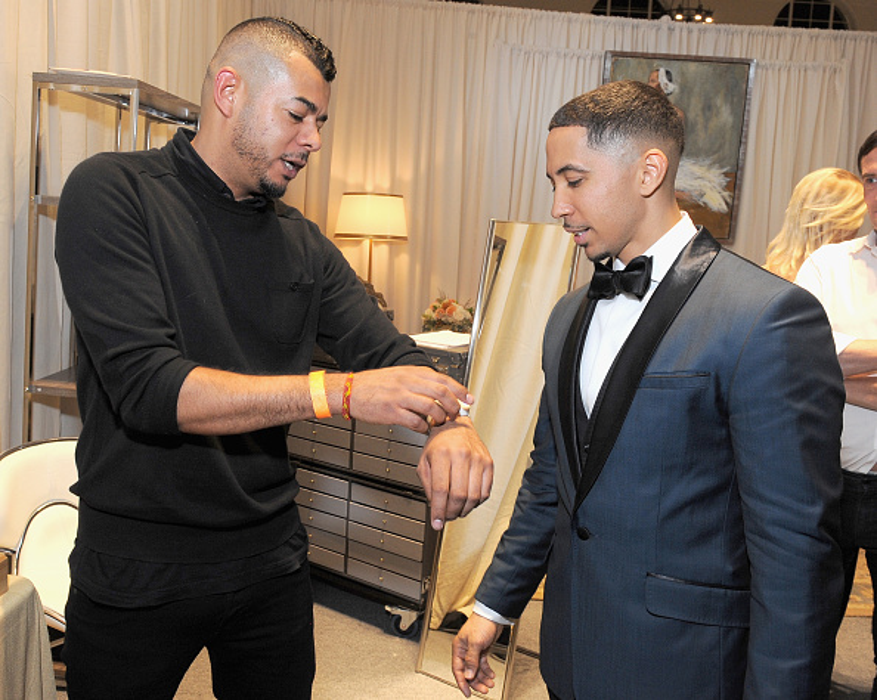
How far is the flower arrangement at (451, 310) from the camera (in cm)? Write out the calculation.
Opposite edges: (422, 314), (474, 314)
Actual size: about 28.3 cm
Size in the image = 474 - 422 = 52 px
Focal length: about 850 px
Distance from the camera = focal length * actual size / size in the image = 850 * 28.3 / 52 = 462.6 cm
